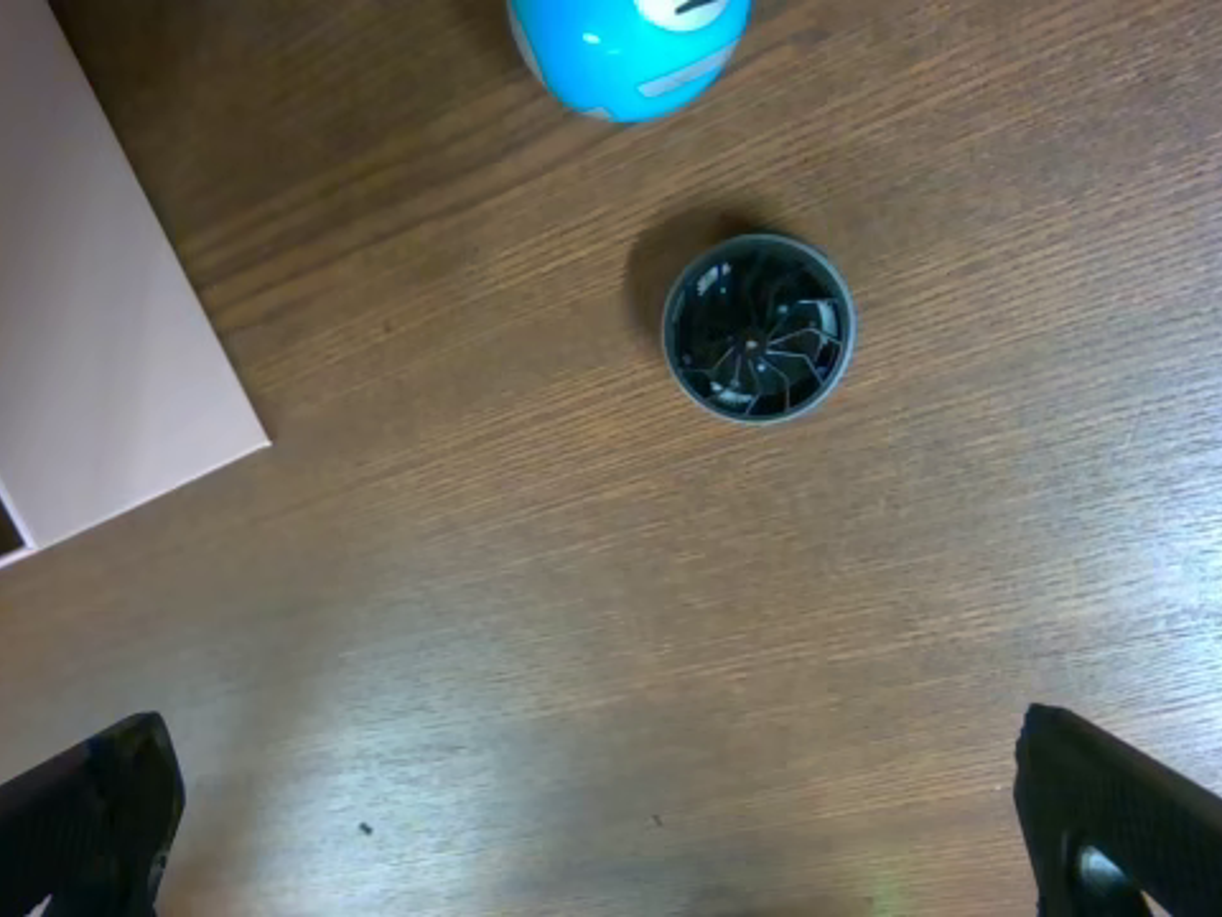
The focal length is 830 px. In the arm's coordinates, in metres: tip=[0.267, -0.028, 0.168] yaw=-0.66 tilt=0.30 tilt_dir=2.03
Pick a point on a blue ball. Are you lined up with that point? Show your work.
Blue ball: at (625, 54)
Going straight down, the gripper lands at: (726, 419)
Error right in the picture ≈ -0.025 m
Error up in the picture ≈ 0.094 m
Picture right, in the arm's axes = (cos(yaw), sin(yaw)) = (cos(-0.66), sin(-0.66)) = (0.790, -0.613)
Picture up, in the arm's axes = (-sin(yaw), cos(yaw)) = (0.613, 0.790)
Move = error right × picture right + error up × picture up = -0.025 × (0.790, -0.613) + 0.094 × (0.613, 0.790) = (0.038, 0.090) m
Goal = tip + move = (0.267, -0.028) + (0.038, 0.090) = (0.305, 0.062) m
Length of the move = √(0.038² + 0.090²) = 0.098 m
Lined up (within 0.02 m)? 0.098 ≥ 0.02, so no
